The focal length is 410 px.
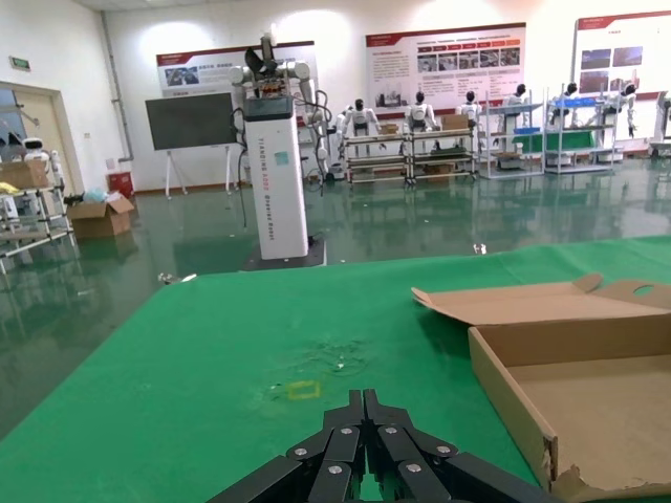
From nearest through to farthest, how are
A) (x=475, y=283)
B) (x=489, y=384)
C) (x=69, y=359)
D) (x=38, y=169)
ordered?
(x=489, y=384), (x=475, y=283), (x=69, y=359), (x=38, y=169)

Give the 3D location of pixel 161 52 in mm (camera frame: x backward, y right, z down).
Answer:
(-6257, -2619, -3018)

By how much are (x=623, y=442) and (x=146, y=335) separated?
2.099ft

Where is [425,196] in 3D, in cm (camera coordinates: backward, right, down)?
(-492.9, 110.7, -63.5)

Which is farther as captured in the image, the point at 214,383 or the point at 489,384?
the point at 214,383

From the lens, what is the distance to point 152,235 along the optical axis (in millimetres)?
4458

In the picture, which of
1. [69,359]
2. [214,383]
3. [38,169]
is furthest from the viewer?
[38,169]

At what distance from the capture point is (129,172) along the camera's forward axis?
6702mm

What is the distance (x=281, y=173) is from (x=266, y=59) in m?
0.710

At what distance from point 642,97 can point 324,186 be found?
4999mm

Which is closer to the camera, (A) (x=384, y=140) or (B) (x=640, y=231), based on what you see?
(B) (x=640, y=231)

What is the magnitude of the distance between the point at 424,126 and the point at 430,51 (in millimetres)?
1310

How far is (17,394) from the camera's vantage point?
199.9 cm

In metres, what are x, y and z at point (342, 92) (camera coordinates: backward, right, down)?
(-6.375, 0.150, -2.434)

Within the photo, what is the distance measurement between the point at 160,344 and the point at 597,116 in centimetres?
662.9

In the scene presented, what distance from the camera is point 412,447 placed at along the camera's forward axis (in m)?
0.129

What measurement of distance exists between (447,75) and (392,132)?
1367 millimetres

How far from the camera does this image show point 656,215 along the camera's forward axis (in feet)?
11.896

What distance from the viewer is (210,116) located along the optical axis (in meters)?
6.218

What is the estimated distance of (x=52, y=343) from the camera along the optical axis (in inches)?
96.15

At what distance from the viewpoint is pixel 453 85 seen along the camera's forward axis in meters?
6.308

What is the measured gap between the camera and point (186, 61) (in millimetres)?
6231

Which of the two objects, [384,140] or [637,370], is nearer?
[637,370]
